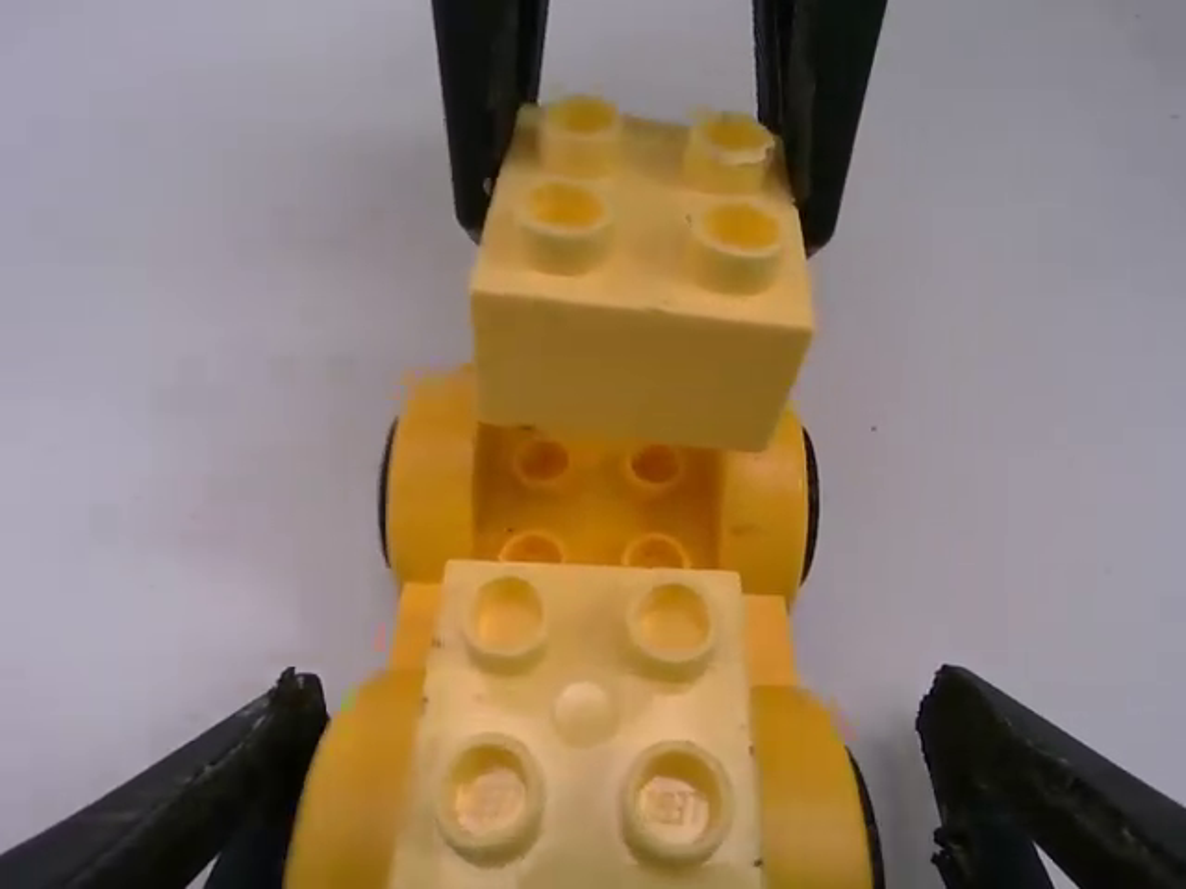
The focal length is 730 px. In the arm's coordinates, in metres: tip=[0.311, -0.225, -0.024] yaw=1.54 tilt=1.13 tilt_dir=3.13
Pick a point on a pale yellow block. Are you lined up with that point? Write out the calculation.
Pale yellow block: at (584, 712)
Spot straight below the gripper: (612, 714)
Error right in the picture ≈ -0.002 m
Error up in the picture ≈ -0.008 m
Picture right, in the arm's axes = (cos(yaw), sin(yaw)) = (cos(1.54), sin(1.54)) = (0.031, 1.000)
Picture up, in the arm's axes = (-sin(yaw), cos(yaw)) = (-1.000, 0.031)
Move = error right × picture right + error up × picture up = -0.002 × (0.031, 1.000) + (-0.008) × (-1.000, 0.031) = (0.008, -0.002) m
Goal = tip + move = (0.311, -0.225) + (0.008, -0.002) = (0.319, -0.227) m
Distance to move = √(0.008² + (-0.002)²) = 0.008 m
Lined up (within 0.02 m)? 0.008 < 0.02, so yes
